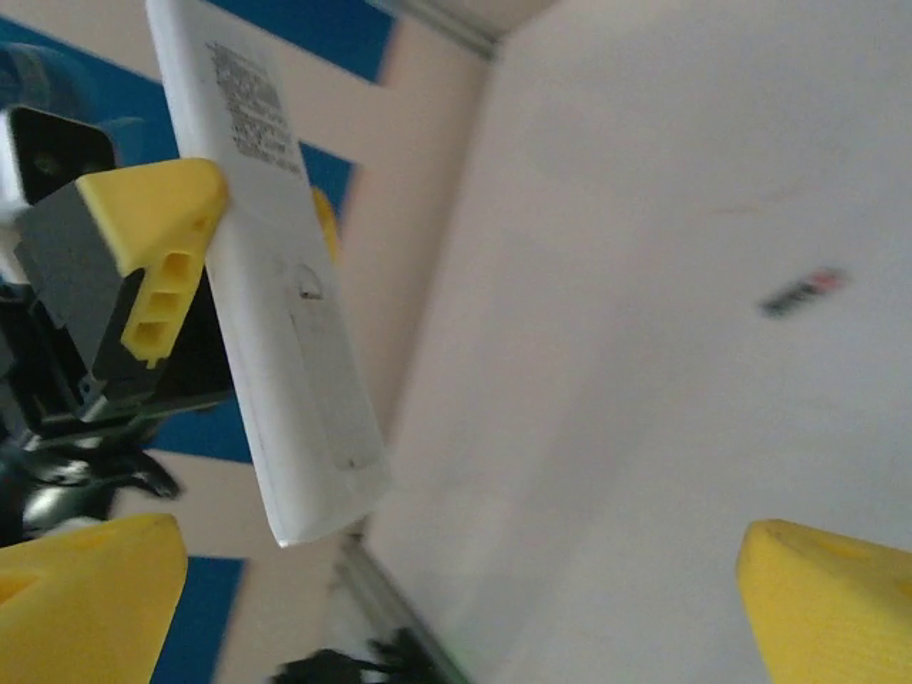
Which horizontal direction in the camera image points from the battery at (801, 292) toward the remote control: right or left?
left
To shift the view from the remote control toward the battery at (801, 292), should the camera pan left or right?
right
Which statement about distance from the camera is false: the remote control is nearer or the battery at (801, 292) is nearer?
the battery is nearer
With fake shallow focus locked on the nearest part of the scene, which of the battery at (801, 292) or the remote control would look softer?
the battery
